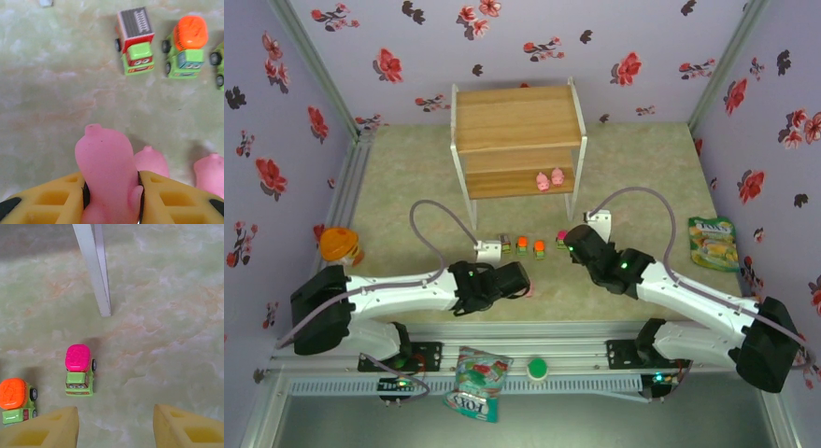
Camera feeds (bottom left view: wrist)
Am I to the right of the pink-topped car located at (79,370), meaning I should slide left? True or false?
Answer: True.
How deep is the pink-topped car located at (79,370) relative to the fingertips, in the gripper's pointing direction?
Answer: 0.107 m.
